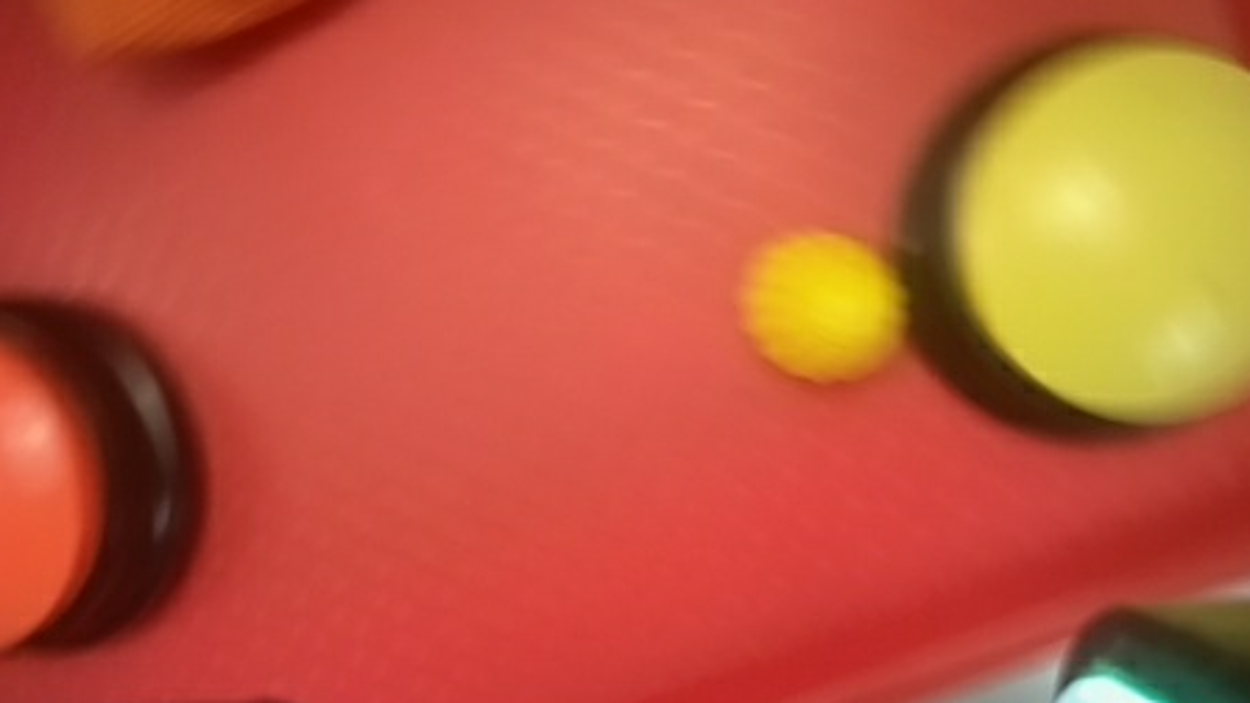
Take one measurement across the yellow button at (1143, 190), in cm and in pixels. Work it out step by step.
True size ≈ 7.5 cm
Endpoints: (1143, 43), (1143, 422)
Apparent size = 422 - 43 = 379 px
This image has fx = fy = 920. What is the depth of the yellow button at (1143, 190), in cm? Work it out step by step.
Distance = focal length × true size / apparent size = 920 × 7.5 / 379 = 18.2 cm
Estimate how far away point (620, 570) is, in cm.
22.5
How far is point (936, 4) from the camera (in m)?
0.208
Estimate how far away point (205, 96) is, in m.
0.218
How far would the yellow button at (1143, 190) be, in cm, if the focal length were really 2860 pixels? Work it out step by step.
Distance = focal length × true size / apparent size = 2860 × 7.5 / 379 = 56.6 cm
